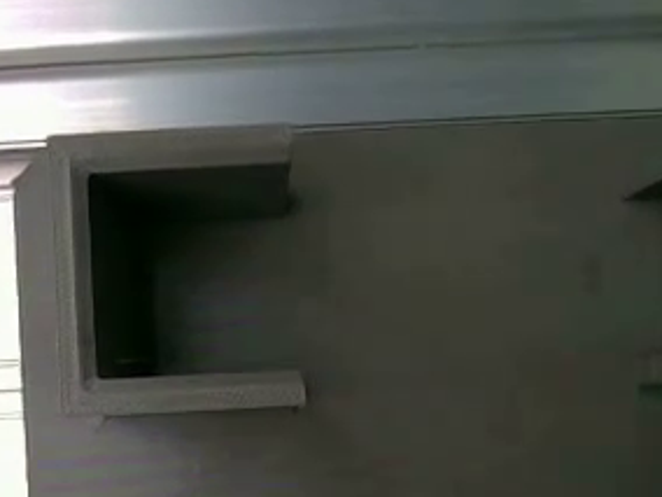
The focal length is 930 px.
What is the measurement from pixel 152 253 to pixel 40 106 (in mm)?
36

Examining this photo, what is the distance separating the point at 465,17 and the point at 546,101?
0.02 m

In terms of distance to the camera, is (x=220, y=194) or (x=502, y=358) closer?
(x=220, y=194)

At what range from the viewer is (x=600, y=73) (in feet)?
0.59

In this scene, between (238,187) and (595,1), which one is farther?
(595,1)

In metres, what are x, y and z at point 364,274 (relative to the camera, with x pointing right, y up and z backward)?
(0.006, -0.005, -0.165)

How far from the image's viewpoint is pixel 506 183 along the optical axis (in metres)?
0.17

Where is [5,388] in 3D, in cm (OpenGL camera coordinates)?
(-6.0, -2.5, -16.4)

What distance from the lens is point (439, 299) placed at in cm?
16.5

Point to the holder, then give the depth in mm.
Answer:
[565,395], 164 mm

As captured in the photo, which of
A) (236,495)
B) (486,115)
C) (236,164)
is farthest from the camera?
(486,115)

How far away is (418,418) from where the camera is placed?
0.16 meters

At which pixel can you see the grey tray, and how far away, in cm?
(565, 348), 16.5 cm

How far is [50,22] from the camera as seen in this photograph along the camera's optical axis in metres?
0.17

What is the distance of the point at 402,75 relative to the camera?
0.583 feet

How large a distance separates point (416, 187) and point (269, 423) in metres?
0.05

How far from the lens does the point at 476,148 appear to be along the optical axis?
0.558 ft

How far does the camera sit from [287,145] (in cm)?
12.8

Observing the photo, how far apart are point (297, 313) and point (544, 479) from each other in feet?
0.17
